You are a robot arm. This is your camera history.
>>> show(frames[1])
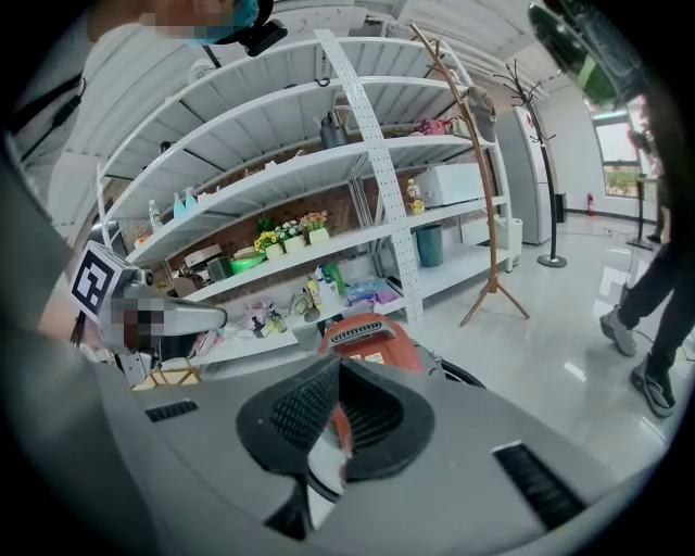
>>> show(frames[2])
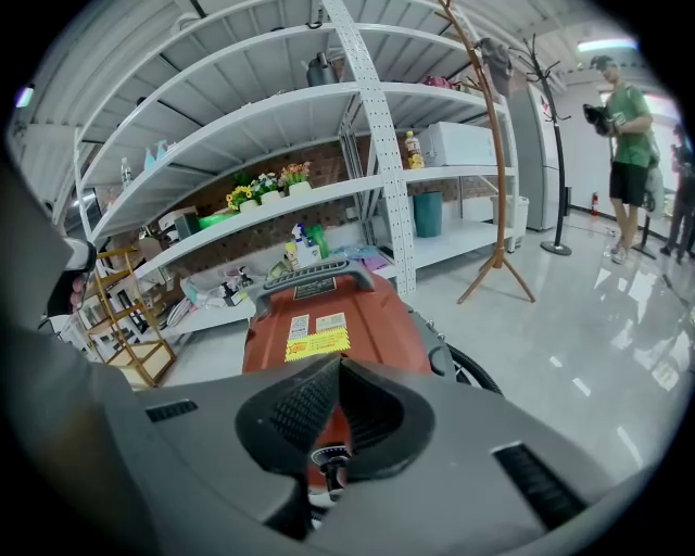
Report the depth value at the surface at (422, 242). 38.3 inches
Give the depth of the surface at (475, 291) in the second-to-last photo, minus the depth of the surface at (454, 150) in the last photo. 13.8 inches
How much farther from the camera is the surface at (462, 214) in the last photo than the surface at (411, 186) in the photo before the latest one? 19.4 inches
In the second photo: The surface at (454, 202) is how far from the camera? 52.4 inches
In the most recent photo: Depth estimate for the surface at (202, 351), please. 31.8 inches
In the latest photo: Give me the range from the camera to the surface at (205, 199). 40.3 inches
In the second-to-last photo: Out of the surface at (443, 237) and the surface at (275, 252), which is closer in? the surface at (275, 252)
